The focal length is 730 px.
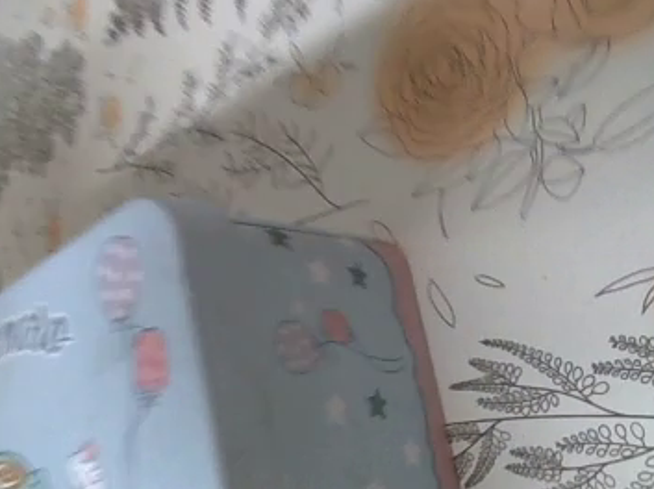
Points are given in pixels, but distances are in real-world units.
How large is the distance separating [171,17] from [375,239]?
0.433 ft

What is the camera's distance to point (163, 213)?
0.134m

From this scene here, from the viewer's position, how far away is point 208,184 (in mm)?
243

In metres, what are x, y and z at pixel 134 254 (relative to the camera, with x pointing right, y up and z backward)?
(-0.038, -0.002, -0.138)

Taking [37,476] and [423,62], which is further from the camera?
[423,62]

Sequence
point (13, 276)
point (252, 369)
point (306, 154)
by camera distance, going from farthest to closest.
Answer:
point (13, 276)
point (306, 154)
point (252, 369)

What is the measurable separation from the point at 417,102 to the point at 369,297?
5.4 centimetres

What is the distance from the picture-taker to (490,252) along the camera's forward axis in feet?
0.573

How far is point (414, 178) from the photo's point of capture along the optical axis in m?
0.190

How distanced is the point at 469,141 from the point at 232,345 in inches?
3.27

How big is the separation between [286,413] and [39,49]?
0.875 ft

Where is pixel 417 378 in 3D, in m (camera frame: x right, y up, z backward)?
(0.021, -0.032, -0.174)

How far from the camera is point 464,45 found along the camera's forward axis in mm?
184

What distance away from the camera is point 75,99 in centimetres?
30.7

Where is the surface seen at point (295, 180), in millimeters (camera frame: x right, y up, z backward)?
(-10, 19, -217)

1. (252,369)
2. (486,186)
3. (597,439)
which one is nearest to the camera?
(252,369)

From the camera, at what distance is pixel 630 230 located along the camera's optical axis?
155 mm

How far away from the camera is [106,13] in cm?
29.6

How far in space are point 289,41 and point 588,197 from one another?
0.342 feet

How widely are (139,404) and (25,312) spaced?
5.2 cm

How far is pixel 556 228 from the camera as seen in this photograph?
165 mm

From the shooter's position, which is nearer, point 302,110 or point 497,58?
point 497,58

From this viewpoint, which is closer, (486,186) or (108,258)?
(108,258)
